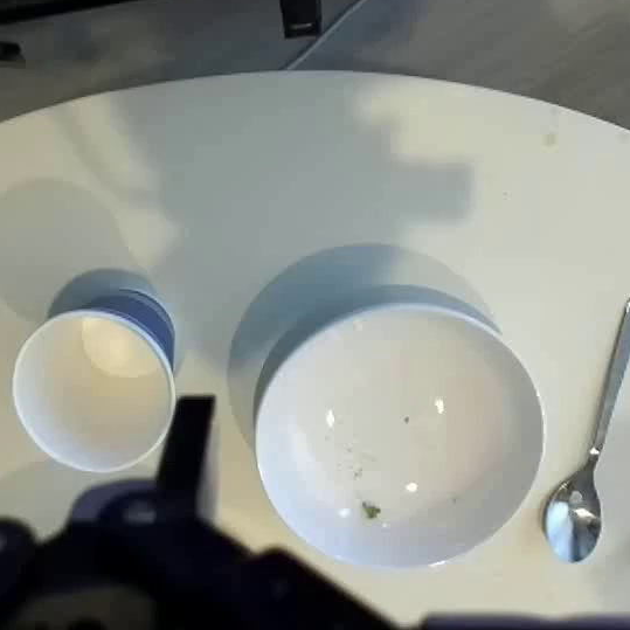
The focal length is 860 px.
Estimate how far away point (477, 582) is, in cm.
62.3
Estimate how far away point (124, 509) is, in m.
0.11
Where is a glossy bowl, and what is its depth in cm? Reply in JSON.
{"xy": [400, 410], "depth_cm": 56.8}
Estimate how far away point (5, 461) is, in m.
0.59
